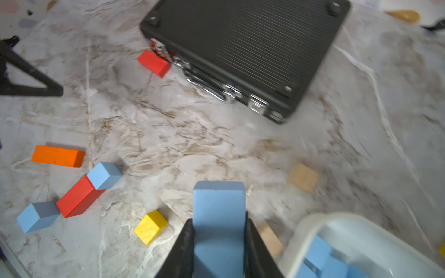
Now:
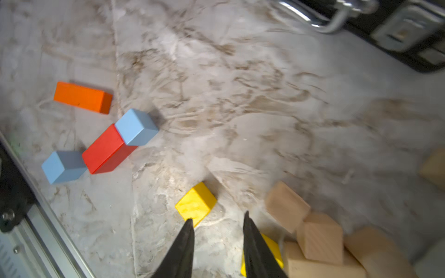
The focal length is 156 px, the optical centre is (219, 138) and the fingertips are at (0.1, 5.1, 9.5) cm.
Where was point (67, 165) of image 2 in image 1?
[42, 213]
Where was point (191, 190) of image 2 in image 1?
[145, 216]
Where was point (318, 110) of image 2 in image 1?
[229, 149]
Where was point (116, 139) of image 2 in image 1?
[87, 186]
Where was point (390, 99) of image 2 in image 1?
[266, 139]
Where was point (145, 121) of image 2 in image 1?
[112, 170]
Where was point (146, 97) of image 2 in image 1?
[112, 150]
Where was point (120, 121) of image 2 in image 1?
[91, 172]
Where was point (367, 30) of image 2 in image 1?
[246, 103]
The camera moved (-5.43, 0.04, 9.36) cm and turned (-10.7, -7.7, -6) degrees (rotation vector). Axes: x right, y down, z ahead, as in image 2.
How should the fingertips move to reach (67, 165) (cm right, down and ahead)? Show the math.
Match in image 1: (42, 213)
Lens distortion: small
Corrected for the turn = (42, 213) rotated by (10.7, 7.7, 6) degrees = (87, 159)
Parallax in x = 87 - 67 = 20 px
Pixels from centre = 87 - 219 = -132 px
Depth = (focal length · move right - pixels from centre · move ahead) / parallax = (156 · (-5.43) - (-132) · 9.36) / 20 = (-847.08 - (-1235.52)) / 20 = 388.44 / 20 = 19.4 cm
Right of the camera ≈ -18.9 cm
Down from the camera ≈ 3.2 cm
Offset = (right, down, depth) - fingertips = (-18.9, 3.2, 19.4) - (0.1, 5.1, 9.5) = (-19.0, -1.9, 9.9) cm
Would the fingertips close on that exact spot? no
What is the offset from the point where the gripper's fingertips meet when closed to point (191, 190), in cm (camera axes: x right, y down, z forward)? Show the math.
Match in image 1: (145, 216)
Lens distortion: small
Corrected for the turn = (145, 216) rotated by (10.7, 7.7, 6) degrees = (168, 173)
Parallax in x = 168 - 191 = -23 px
Pixels from centre = 168 - 219 = -51 px
Depth = (focal length · move right - pixels from centre · move ahead) / parallax = (156 · (-5.43) - (-51) · 9.36) / (-23) = (-847.08 - (-477.36)) / (-23) = -369.72 / (-23) = 16.1 cm
Right of the camera ≈ -2.9 cm
Down from the camera ≈ 5.0 cm
Offset = (right, down, depth) - fingertips = (-2.9, 5.0, 16.1) - (0.1, 5.1, 9.5) = (-3.0, -0.1, 6.6) cm
Would the fingertips close on that exact spot? no
